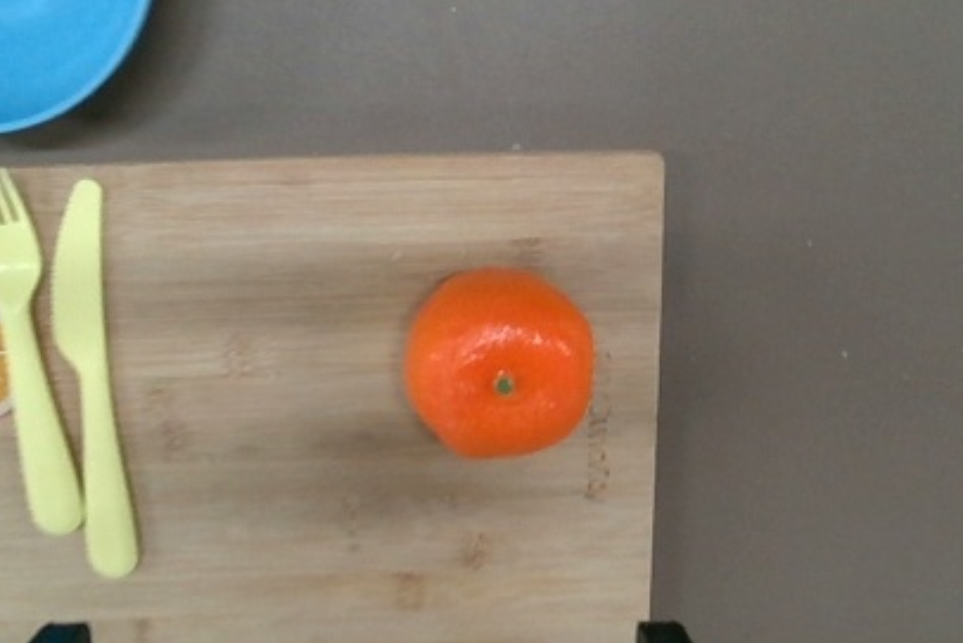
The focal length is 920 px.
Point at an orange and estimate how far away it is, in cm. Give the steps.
Position in the image: (499, 342)
Endpoints: (404, 363), (591, 363)
Apparent size = 591 − 404 = 187 px
Actual size ≈ 7.1 cm
Distance = focal length × actual size / apparent size = 920 × 7.1 / 187 = 34.9 cm
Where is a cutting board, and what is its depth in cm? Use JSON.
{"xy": [319, 544], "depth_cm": 41.1}
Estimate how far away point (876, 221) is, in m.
0.402
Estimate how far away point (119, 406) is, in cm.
39.4
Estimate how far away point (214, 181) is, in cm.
37.6
